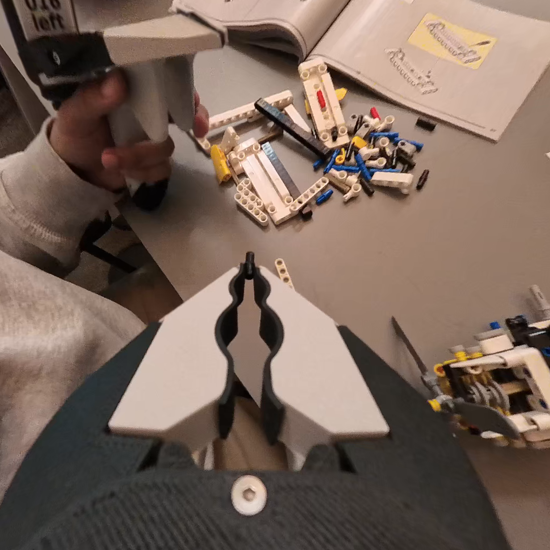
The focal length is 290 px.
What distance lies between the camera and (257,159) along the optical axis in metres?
0.28

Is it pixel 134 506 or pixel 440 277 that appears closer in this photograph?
pixel 134 506

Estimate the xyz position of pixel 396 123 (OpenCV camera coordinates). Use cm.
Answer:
(10.6, -13.3, 28.1)

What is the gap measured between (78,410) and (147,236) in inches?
9.14

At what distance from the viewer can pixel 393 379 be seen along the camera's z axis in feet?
0.25

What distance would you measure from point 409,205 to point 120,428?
0.849 ft

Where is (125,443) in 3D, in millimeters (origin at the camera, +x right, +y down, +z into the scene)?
(-32, 36, 57)

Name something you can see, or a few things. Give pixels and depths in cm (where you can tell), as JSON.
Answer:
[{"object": "partly built model", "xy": [524, 378], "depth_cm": 17.1}, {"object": "short white beam", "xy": [283, 272]}, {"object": "grey table", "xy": [392, 254], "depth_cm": 24.5}, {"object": "thin grey rod", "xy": [409, 346], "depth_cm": 21.0}, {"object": "open instruction booklet", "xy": [430, 40], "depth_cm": 29.9}, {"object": "small black pin", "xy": [249, 261]}]

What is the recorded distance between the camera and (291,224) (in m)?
0.26

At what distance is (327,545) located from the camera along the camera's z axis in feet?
0.14

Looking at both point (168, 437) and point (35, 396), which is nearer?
point (168, 437)

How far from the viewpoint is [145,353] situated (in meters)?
0.08

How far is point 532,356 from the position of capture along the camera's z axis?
6.36 inches

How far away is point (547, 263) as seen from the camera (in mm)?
232

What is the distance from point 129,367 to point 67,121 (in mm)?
226

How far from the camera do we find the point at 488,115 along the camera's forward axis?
0.891 ft

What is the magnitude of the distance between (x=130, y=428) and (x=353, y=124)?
290 millimetres

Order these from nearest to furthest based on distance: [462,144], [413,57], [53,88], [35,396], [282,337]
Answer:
[282,337], [35,396], [53,88], [462,144], [413,57]
